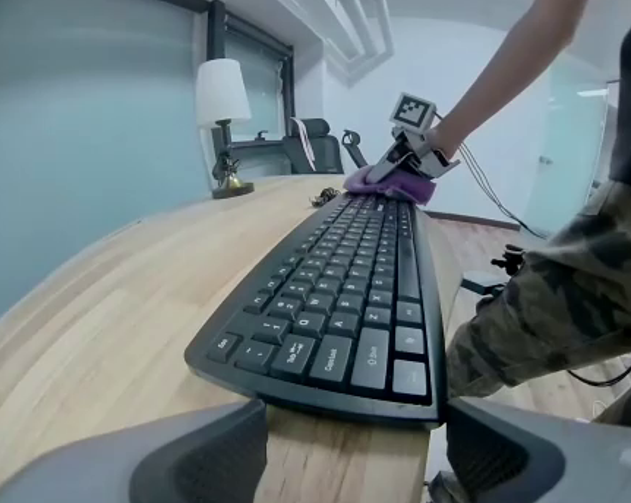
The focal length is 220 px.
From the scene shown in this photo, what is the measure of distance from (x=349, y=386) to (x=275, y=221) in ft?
1.07

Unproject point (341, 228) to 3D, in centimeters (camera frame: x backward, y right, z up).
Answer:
(-19.4, 2.2, 2.0)

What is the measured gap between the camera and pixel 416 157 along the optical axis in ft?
1.26

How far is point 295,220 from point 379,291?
0.28 m

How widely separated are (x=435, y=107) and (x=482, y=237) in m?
2.62

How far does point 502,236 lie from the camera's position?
2289 millimetres

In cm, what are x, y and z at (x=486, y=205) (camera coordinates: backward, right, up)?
(-251.6, 228.2, 74.3)

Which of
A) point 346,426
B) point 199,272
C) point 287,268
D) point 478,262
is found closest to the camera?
point 346,426

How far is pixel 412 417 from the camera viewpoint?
0.08 metres

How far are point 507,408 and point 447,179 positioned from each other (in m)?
3.23

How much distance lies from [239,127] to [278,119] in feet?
1.96

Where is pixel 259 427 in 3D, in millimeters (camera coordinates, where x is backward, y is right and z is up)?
(-68, -24, -65)

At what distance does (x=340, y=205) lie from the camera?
27.9 centimetres

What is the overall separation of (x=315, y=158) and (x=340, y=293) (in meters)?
1.90

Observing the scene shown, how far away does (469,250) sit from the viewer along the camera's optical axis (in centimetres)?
193.3

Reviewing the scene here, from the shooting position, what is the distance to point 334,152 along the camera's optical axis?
77.05 inches

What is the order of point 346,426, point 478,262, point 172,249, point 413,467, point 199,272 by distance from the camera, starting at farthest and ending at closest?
point 478,262 → point 172,249 → point 199,272 → point 346,426 → point 413,467

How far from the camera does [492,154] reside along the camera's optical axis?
2229 millimetres

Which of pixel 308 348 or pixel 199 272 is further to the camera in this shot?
pixel 199 272

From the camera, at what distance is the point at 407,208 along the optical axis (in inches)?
14.19

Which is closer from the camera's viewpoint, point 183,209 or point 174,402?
point 174,402

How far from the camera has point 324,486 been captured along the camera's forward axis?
0.209 feet
